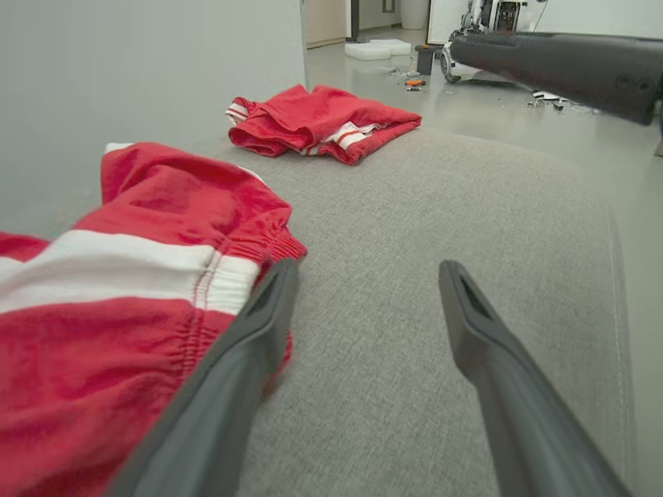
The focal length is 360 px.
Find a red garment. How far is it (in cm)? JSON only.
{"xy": [322, 122], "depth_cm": 36.4}
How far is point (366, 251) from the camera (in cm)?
24.7
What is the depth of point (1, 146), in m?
0.496
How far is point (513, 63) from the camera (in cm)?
13.4
